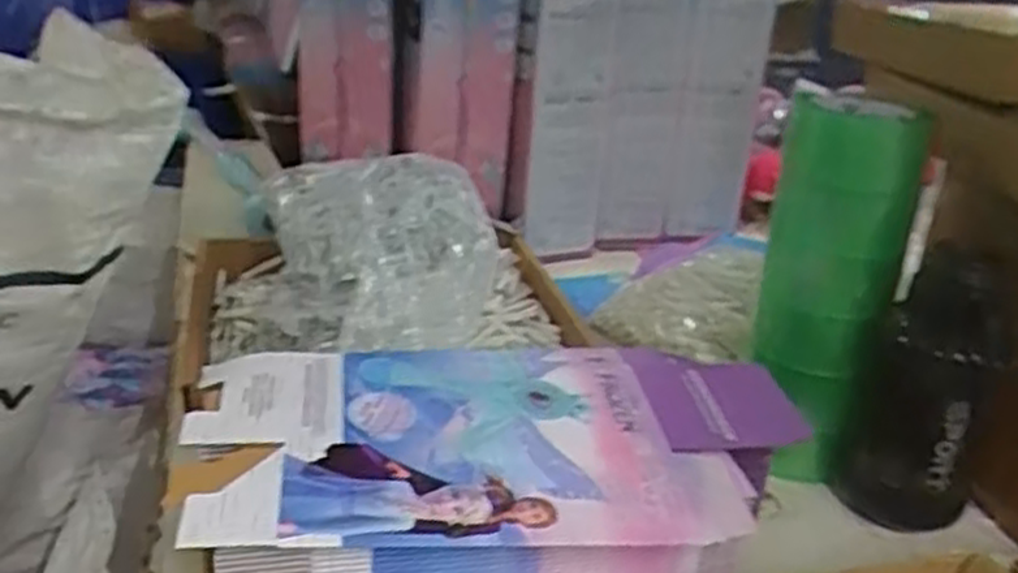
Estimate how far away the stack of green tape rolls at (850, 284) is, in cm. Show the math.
Edge pixels: (865, 95), (784, 478)
True span ≈ 32.7 cm
Apparent span = sqrt((865 - 784)^2 + (478 - 95)^2) = 391 px
Focal length ≈ 950 px
Distance = focal length * true span / apparent span = 950 * 32.7 / 391 = 79.5 cm
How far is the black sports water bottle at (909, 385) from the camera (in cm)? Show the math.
Edge pixels: (972, 251), (882, 527)
True span ≈ 22.9 cm
Apparent span = sqrt((972 - 882)^2 + (527 - 251)^2) = 290 px
Distance = focal length * true span / apparent span = 950 * 22.9 / 290 = 75.0 cm
